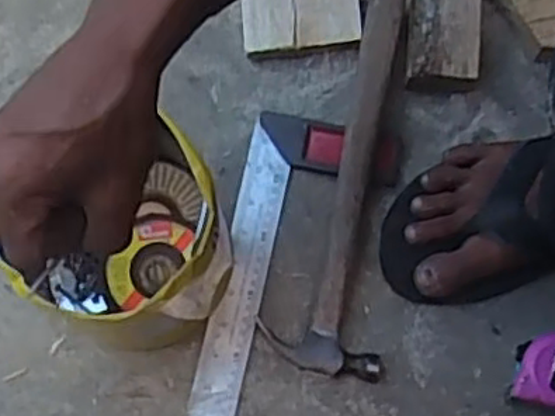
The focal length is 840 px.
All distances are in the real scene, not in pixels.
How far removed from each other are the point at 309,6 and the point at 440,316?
275 mm

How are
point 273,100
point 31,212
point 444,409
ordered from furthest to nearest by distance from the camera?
point 273,100, point 444,409, point 31,212

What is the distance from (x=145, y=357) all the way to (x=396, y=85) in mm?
297

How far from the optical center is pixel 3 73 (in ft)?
2.38

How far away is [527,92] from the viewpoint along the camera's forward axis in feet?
2.29

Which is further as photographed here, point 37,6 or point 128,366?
point 37,6

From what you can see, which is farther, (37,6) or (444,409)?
(37,6)

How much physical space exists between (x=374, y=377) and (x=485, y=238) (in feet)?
0.44

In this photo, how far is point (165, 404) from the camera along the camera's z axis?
64.2cm

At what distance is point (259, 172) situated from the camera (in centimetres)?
69.1

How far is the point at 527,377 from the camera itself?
611 millimetres

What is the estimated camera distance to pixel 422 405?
25.10 inches

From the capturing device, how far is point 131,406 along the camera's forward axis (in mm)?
643

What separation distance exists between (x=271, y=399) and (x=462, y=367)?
0.492 ft

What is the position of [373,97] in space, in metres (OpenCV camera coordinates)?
(0.075, -0.086, 0.659)

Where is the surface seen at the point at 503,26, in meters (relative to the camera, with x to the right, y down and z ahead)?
(0.193, -0.155, 0.716)

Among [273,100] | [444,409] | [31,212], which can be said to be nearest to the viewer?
[31,212]

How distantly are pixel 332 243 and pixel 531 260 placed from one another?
154 millimetres

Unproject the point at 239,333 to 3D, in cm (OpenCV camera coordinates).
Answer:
(-3.0, 9.9, 65.7)

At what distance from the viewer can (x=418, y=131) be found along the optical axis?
2.281 feet

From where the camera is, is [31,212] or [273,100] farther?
[273,100]

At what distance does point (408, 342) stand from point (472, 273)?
0.242 ft

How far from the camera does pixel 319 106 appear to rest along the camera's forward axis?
70.5cm
